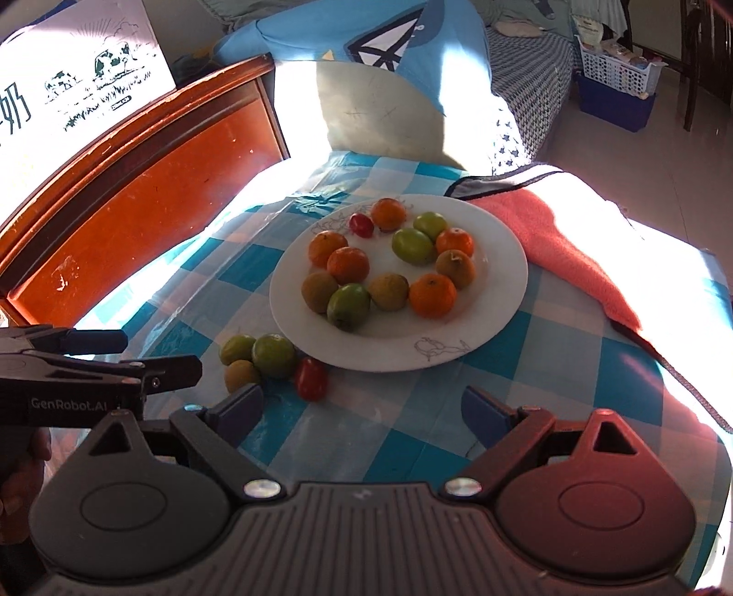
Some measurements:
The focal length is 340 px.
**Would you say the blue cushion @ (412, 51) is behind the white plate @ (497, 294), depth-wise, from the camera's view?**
yes

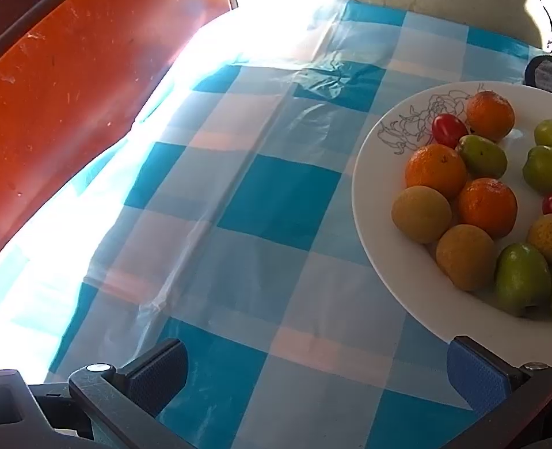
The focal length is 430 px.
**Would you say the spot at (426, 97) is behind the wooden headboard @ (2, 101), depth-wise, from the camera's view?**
yes

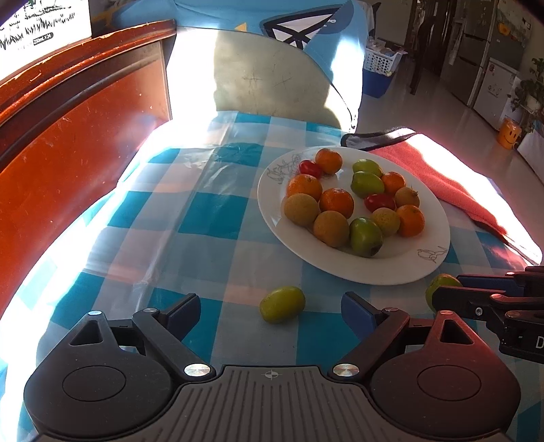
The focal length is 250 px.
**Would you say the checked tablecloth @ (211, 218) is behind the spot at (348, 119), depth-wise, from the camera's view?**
no

